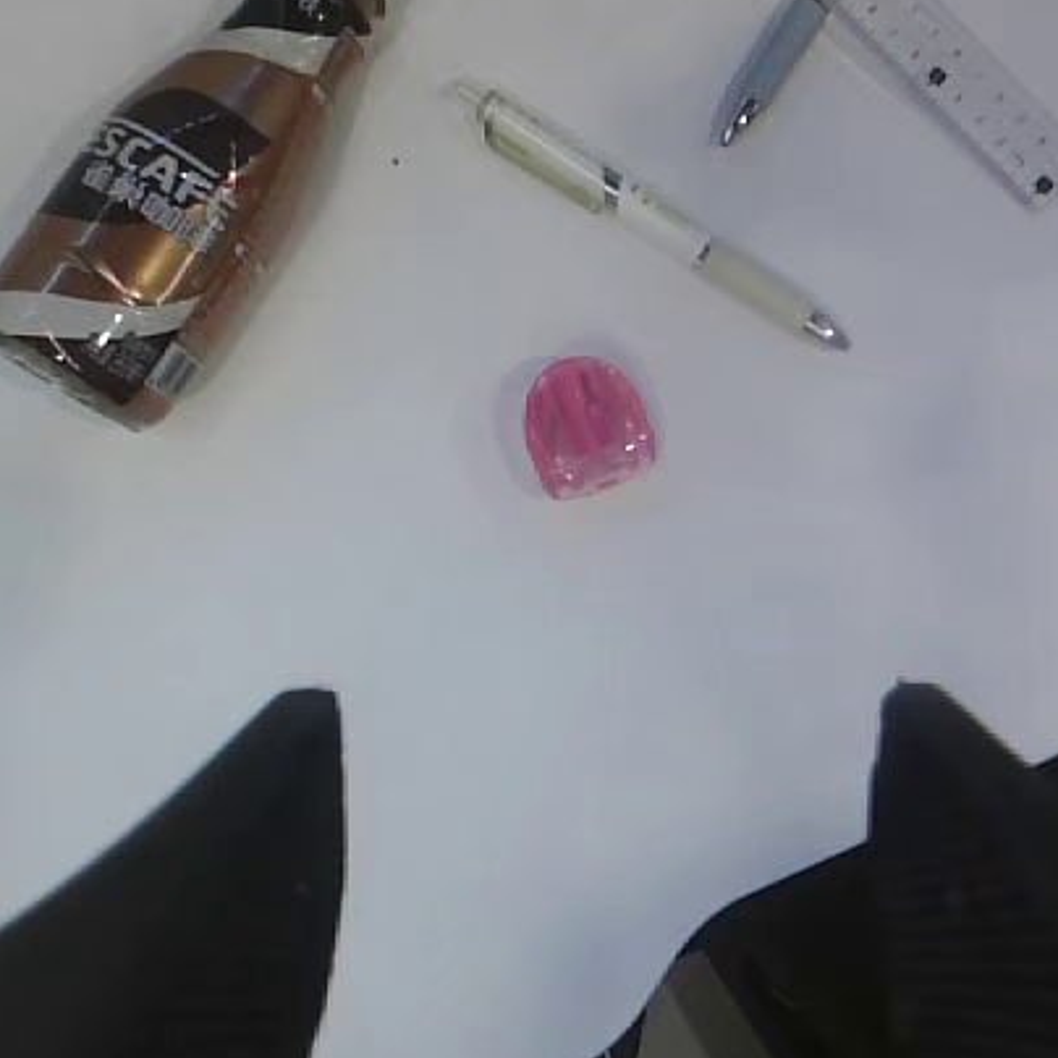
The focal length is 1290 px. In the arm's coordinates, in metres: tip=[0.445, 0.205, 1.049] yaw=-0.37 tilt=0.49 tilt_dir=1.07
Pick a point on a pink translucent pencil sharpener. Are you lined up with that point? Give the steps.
Pink translucent pencil sharpener: at (593, 443)
Going straight down, the gripper lands at: (533, 650)
Gap right in the image ≈ 0.017 m
Gap up in the image ≈ 0.062 m
Image right, in the arm's axes = (cos(yaw), sin(yaw)) = (cos(-0.37), sin(-0.37)) = (0.932, -0.362)
Image up, in the arm's axes = (-sin(yaw), cos(yaw)) = (0.362, 0.932)
Move = gap right × image right + gap up × image up = 0.017 × (0.932, -0.362) + 0.062 × (0.362, 0.932) = (0.038, 0.052) m
Target = tip + move = (0.445, 0.205) + (0.038, 0.052) = (0.483, 0.257) m
Distance to move = √(0.038² + 0.052²) = 0.064 m
Lined up (within 0.02 m)? 0.064 ≥ 0.02, so no
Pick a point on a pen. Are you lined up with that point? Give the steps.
Pen: at (517, 129)
Going straight down, the gripper lands at: (533, 650)
Gap right in the image ≈ -0.008 m
Gap up in the image ≈ 0.162 m
Image right, in the arm's axes = (cos(yaw), sin(yaw)) = (cos(-0.37), sin(-0.37)) = (0.932, -0.362)
Image up, in the arm's axes = (-sin(yaw), cos(yaw)) = (0.362, 0.932)
Move = gap right × image right + gap up × image up = -0.008 × (0.932, -0.362) + 0.162 × (0.362, 0.932) = (0.051, 0.154) m
Target = tip + move = (0.445, 0.205) + (0.051, 0.154) = (0.496, 0.359) m
Distance to move = √(0.051² + 0.154²) = 0.162 m
Lined up (within 0.02 m)? 0.162 ≥ 0.02, so no
